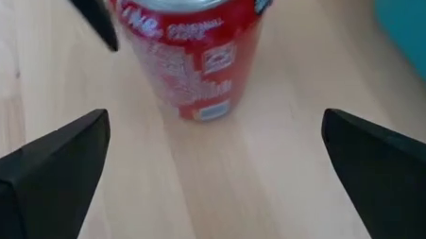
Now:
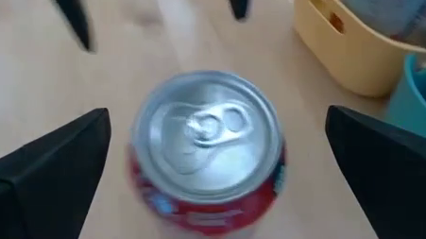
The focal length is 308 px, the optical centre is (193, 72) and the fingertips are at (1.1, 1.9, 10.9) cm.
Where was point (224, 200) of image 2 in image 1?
[204, 7]
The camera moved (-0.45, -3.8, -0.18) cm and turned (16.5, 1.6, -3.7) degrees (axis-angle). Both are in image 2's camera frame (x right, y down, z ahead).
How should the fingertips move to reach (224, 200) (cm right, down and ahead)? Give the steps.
Match in image 1: (204, 7)
Lens distortion: small
Without the rotation = (204, 7) rotated by (-16.5, -1.6, 3.7) degrees = (196, 97)
Disparity in y = 97 - 200 = -103 px
Pixels from centre = 97 - 72 = 25 px
Depth = (focal length * move down - pixels from centre * move ahead) / disparity = (308 * (-3.8) - 25 * (-0.18)) / (-103) = (-1170.4 - (-4.5)) / (-103) = -1165.9 / (-103) = 11.3 cm
Right of the camera = (x - centre x) * depth / focal length = (224 - 193) * 11.3 / 308 = 1.1 cm
Down from the camera = (y - centre y) * depth / focal length = (200 - 72) * 11.3 / 308 = 4.7 cm
Offset = (right, down, depth) - fingertips = (1.1, 4.7, 11.3) - (1.1, 1.9, 10.9) = (0.0, 2.8, 0.4) cm
Would closing now pinch that exact spot? no
